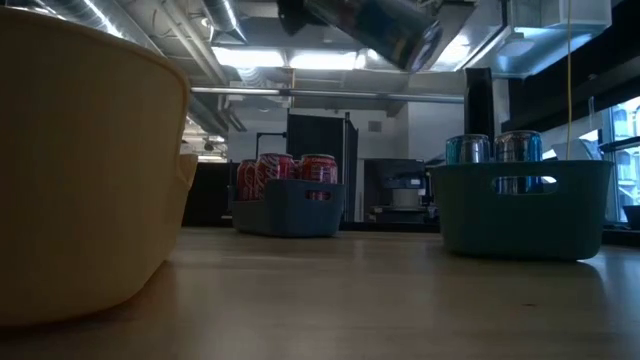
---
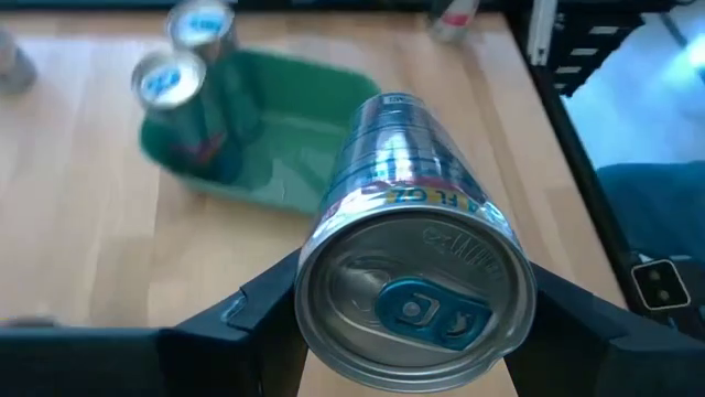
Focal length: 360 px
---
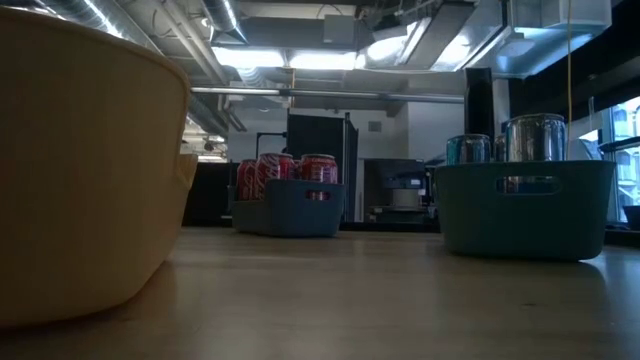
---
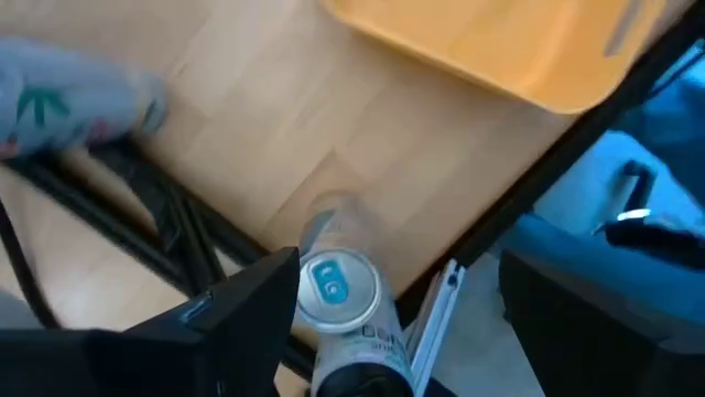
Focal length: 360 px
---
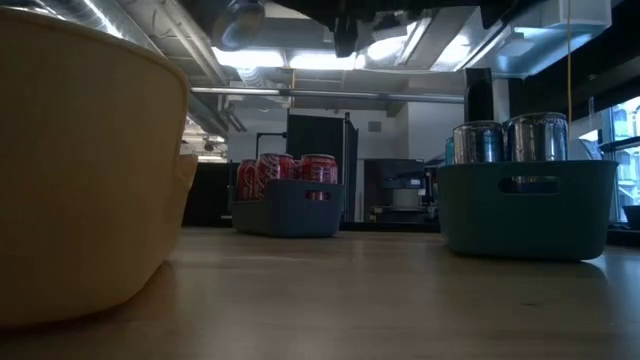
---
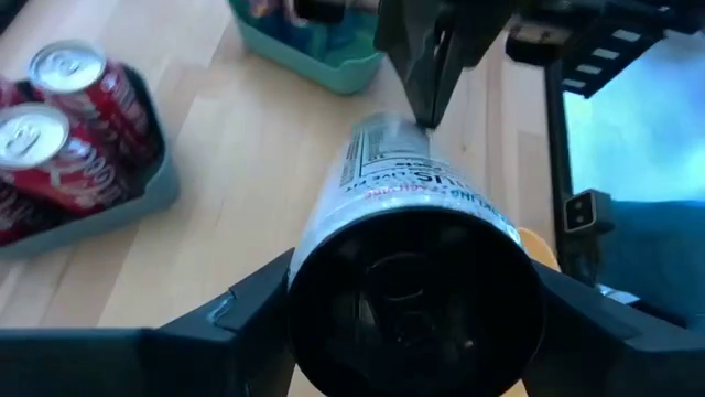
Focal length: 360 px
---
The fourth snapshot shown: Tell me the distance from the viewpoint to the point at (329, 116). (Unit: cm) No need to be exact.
approximately 30 centimetres
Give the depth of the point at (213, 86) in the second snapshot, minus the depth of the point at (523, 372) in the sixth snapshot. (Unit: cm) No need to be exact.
22 centimetres
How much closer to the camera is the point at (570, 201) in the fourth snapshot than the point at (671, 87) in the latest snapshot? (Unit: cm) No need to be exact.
143 centimetres
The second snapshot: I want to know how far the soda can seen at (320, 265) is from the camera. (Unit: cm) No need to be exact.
approximately 7 centimetres
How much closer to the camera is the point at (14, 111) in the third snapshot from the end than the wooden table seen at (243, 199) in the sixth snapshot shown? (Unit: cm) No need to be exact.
22 centimetres
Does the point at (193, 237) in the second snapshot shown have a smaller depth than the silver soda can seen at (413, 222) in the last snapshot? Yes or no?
no
